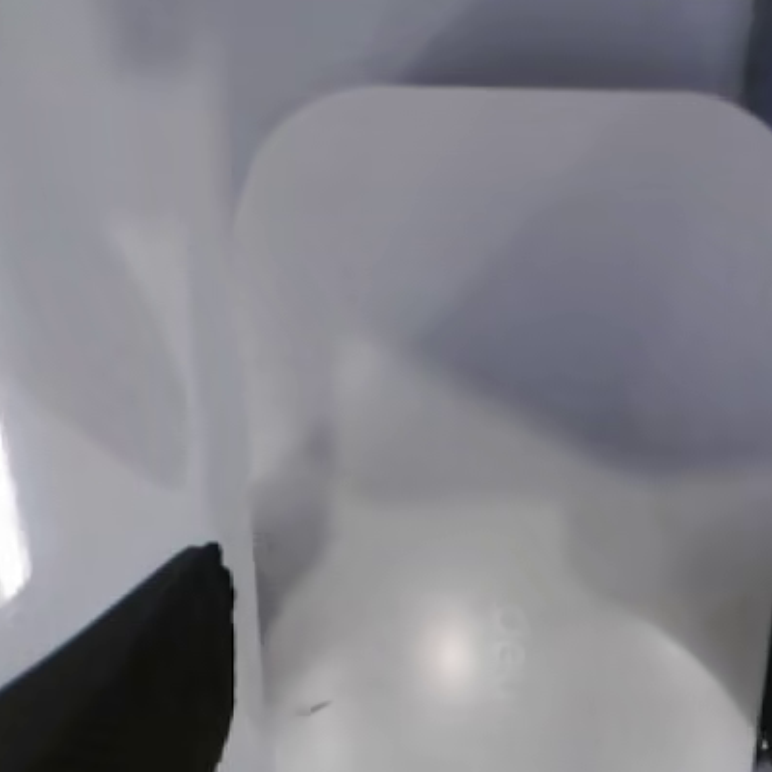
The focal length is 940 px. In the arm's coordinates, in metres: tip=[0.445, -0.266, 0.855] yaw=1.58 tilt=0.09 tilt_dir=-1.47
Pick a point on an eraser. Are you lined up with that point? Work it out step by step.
Eraser: pixel (516, 419)
Where the gripper would land: (491, 601)
Error right in the image ~ 0.003 m
Error up in the image ~ 0.029 m
Image right, in the arm's axes = (cos(yaw), sin(yaw)) = (cos(1.58), sin(1.58)) = (-0.009, 1.000)
Image up, in the arm's axes = (-sin(yaw), cos(yaw)) = (-1.000, -0.009)
Move = error right * image right + error up * image up = 0.003 * (-0.009, 1.000) + 0.029 * (-1.000, -0.009) = (-0.029, 0.003) m
Target = tip + move = (0.445, -0.266) + (-0.029, 0.003) = (0.416, -0.263) m
Length of the move = sqrt((-0.029)**2 + 0.003**2) = 0.029 m
Lined up (within 0.02 m)? 0.029 >= 0.02, so no
